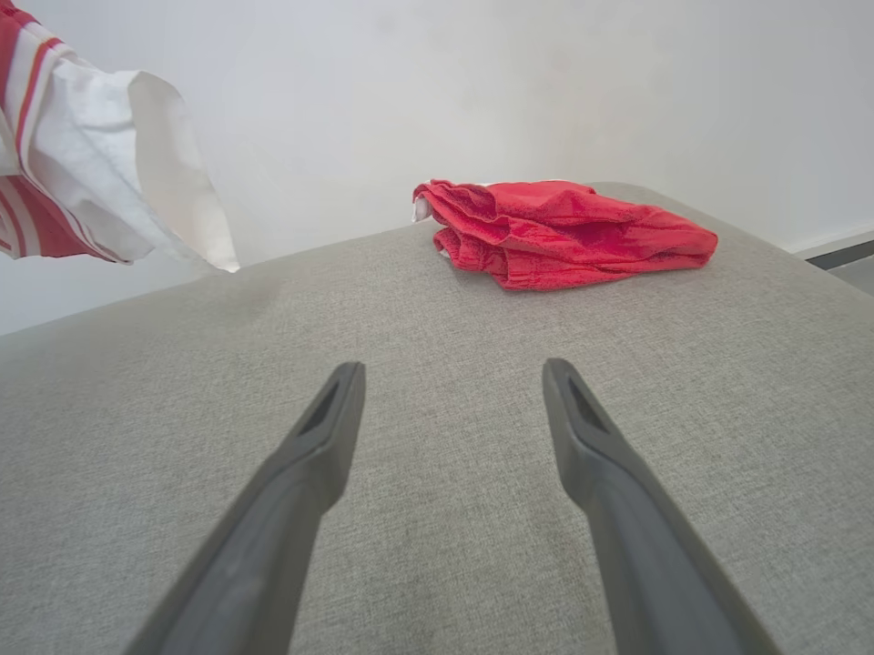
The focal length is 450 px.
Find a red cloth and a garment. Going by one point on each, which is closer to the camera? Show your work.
Red cloth: pixel (539, 233), depth ≈ 27.4 cm
Garment: pixel (42, 148), depth ≈ 22.2 cm
Comparison: 22.2 < 27.4
Closer: garment
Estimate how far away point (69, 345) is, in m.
0.325
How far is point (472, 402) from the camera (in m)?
0.221
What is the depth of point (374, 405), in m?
0.228
